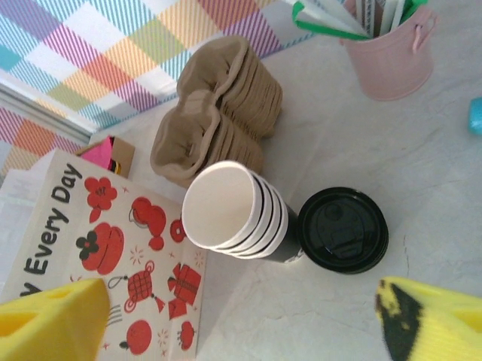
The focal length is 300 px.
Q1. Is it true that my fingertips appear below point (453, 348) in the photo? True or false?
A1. False

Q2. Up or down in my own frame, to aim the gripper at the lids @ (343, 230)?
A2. down

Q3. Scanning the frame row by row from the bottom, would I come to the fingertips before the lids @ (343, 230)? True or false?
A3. True

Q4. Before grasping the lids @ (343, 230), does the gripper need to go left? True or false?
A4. False

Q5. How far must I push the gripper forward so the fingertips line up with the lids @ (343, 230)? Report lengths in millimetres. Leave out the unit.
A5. 201

